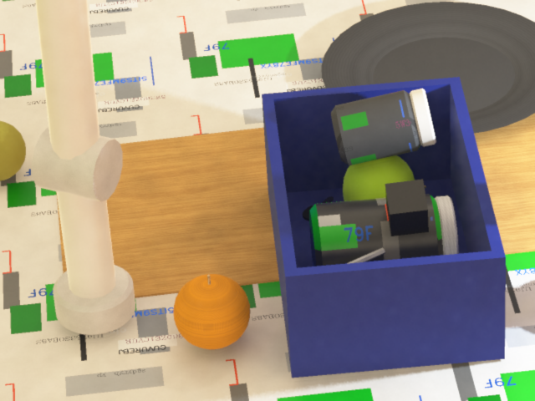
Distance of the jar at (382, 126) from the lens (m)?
2.27

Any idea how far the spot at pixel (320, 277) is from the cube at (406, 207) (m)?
0.13

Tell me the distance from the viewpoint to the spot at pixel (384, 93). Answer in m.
2.34

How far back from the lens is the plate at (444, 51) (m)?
2.61

